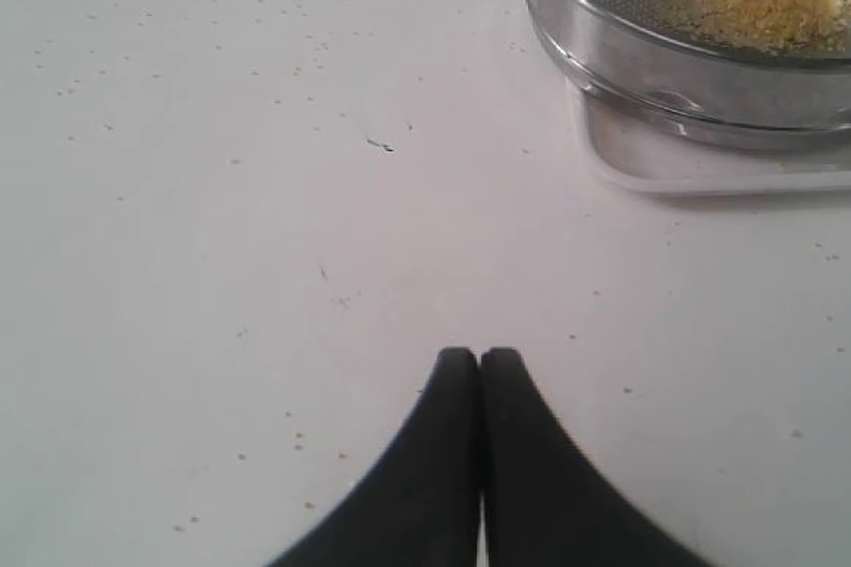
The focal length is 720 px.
- To tow the sieve at 690,81 toward the nearer side edge of the picture, do you pull it right?
- Yes
- Suppose a toy car drives from the sieve at 690,81 straight to the photo's left side. Does it have to cross the middle of the photo?
- Yes
- In a 1x2 grid whose cells are indexed by increasing x, which cell contains the white tray at 734,162, column 1 or column 0?
- Column 1
